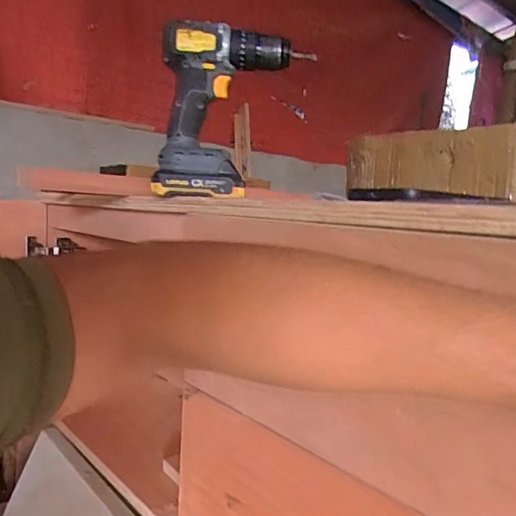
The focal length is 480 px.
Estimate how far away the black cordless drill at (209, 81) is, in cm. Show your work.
Opposite edges: (225, 23), (225, 196)
Real span ≈ 22.3 cm
Span in pixels = 196 − 23 = 173 px
Depth = focal length × real span ÷ span in pixels = 480 × 22.3 ÷ 173 = 61.9 cm
